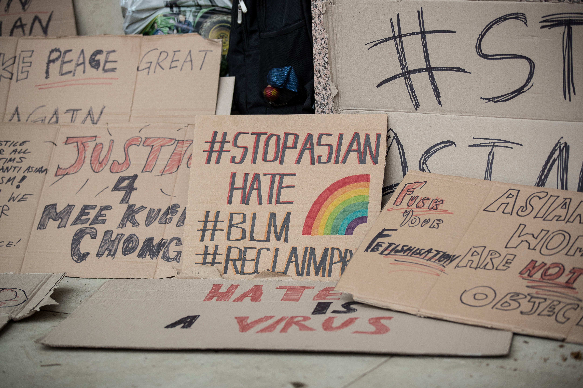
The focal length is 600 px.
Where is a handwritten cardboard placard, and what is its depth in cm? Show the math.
Pixel: (257, 321)
Edges: (41, 338), (509, 335)
Apparent size = √((509 − 41)² + (338 − 335)²) = 468 px
True size ≈ 98.0 cm
Depth = focal length × true size / apparent size = 600 × 98.0 / 468 = 125.6 cm
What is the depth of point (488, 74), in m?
1.532
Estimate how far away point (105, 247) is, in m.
1.619
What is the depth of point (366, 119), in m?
1.597
